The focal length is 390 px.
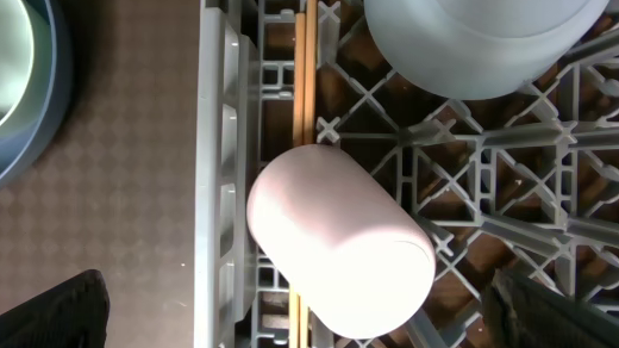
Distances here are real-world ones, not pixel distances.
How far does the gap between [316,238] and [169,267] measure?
15.4cm

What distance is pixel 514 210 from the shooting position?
253 mm

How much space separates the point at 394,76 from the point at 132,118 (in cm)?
18.6

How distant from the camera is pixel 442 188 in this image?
24.4 cm

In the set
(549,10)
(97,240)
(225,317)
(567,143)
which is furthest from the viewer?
(97,240)

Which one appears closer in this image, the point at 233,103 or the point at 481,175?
the point at 233,103

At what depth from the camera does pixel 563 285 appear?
0.250m

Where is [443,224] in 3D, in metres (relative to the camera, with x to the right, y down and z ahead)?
(0.085, 0.032, 0.251)

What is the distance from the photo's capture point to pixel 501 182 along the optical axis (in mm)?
254

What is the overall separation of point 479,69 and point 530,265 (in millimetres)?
134

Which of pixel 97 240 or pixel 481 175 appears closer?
pixel 481 175

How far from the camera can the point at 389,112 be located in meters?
0.261

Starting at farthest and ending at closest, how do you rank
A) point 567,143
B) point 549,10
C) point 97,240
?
point 97,240, point 567,143, point 549,10

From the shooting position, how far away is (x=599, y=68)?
25.0cm

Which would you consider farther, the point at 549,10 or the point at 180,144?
the point at 180,144

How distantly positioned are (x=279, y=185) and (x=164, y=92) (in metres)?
0.131

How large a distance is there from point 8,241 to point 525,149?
0.368 meters

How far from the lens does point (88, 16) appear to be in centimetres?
27.0

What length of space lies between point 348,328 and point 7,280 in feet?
0.869

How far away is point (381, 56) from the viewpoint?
26.2cm

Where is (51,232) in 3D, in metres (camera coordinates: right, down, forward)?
(-0.189, 0.043, 0.274)

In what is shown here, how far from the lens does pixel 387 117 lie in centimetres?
24.8

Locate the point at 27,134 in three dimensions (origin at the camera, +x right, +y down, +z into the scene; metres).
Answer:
(-0.205, -0.029, 0.269)
